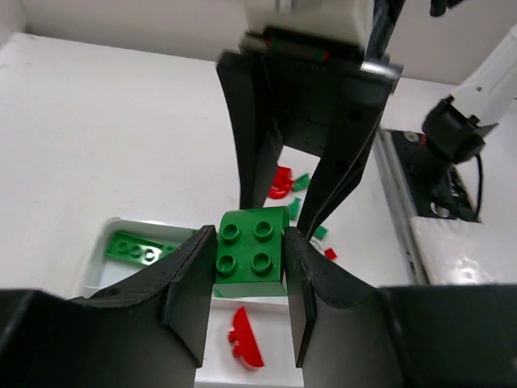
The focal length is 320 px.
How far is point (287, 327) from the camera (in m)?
0.372
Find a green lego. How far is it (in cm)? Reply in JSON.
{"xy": [250, 263], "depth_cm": 13.0}
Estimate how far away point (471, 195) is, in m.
0.561
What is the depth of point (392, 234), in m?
0.483
